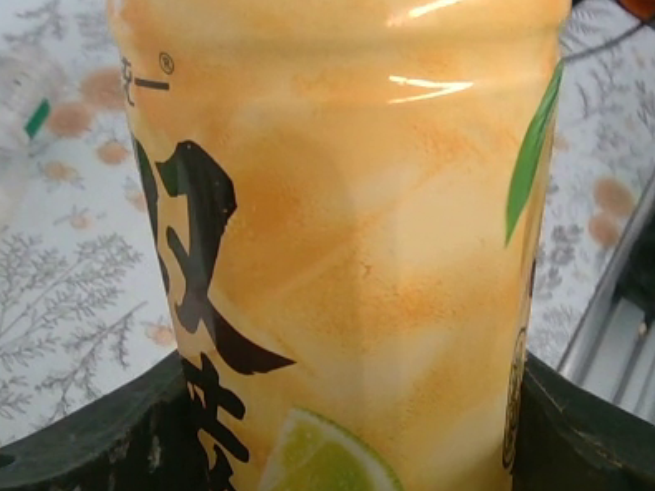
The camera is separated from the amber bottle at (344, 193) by three inches.
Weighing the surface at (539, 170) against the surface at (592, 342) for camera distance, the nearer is the surface at (539, 170).
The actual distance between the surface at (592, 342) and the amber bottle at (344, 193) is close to eighteen inches.
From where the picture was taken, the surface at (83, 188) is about seventeen inches away.
